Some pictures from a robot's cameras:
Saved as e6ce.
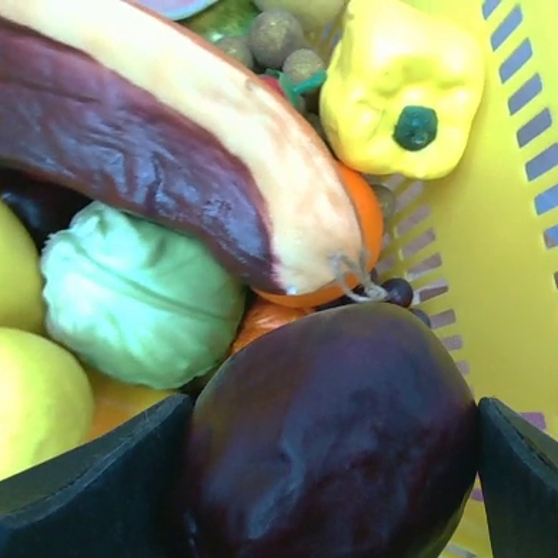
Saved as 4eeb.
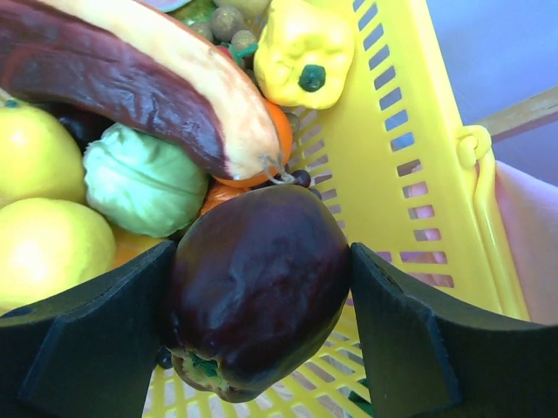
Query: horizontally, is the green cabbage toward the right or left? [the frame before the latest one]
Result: Left.
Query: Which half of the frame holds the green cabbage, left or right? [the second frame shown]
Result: Left.
